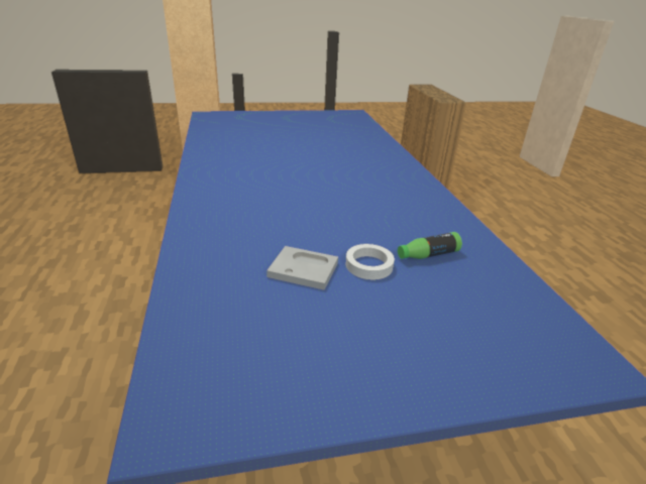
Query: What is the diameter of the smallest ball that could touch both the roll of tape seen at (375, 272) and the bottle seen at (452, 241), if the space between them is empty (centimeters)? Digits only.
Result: 2
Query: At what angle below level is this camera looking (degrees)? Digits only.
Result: 31
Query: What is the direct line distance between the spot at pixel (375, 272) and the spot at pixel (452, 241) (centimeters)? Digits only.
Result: 21
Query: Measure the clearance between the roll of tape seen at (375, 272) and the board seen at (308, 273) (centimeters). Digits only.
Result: 2
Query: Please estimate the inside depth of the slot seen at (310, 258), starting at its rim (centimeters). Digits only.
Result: 1
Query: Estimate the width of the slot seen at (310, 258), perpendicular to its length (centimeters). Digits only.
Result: 4
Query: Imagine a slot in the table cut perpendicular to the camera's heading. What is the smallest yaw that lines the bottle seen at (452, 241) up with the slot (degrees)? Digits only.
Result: 22
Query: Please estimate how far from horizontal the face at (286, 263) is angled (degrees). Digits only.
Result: 1
